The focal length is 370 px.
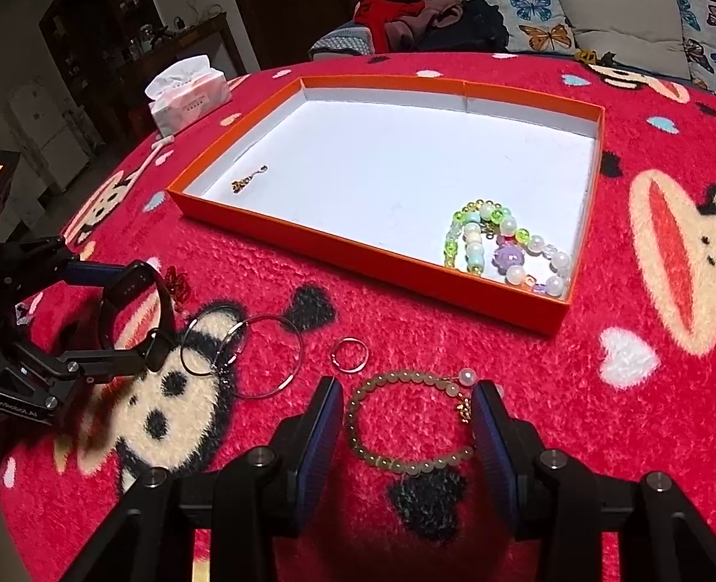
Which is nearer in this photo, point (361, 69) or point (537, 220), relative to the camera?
point (537, 220)

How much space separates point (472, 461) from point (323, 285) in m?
0.122

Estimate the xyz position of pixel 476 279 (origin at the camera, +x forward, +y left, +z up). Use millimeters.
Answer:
(146, -49, 5)

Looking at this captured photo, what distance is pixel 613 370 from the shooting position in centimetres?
13.1

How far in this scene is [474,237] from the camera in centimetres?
18.7

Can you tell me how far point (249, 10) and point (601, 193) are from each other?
257.9cm

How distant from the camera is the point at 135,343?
0.720ft

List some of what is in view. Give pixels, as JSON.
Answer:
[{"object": "bead bracelet", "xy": [413, 423]}]

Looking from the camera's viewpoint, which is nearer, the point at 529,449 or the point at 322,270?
the point at 529,449

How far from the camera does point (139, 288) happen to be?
246mm

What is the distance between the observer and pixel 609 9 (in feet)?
3.064

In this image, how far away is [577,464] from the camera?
0.230 ft

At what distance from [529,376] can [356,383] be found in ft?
0.254

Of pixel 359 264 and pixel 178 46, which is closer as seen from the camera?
pixel 359 264

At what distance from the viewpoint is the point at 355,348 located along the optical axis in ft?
0.581

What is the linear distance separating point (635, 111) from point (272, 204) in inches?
13.06

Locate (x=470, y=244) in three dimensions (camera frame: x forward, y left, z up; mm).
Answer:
(185, -58, 24)

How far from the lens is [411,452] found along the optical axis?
0.139 metres
